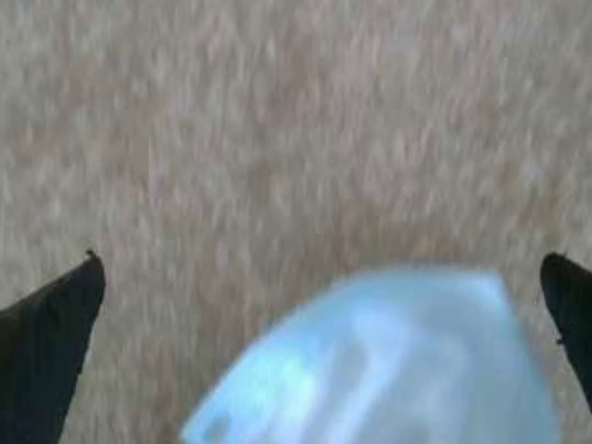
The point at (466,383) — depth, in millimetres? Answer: Depth: 155 mm.
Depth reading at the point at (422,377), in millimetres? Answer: About 154 mm.
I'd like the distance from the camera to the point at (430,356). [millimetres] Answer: I'd estimate 155 mm.
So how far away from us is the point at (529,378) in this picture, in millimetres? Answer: Estimated at 156 mm.
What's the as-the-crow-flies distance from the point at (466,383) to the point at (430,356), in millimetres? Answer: Roughly 12 mm.
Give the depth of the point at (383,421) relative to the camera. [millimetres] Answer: Depth: 150 mm.
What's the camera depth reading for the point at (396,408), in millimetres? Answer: It's 152 mm away.
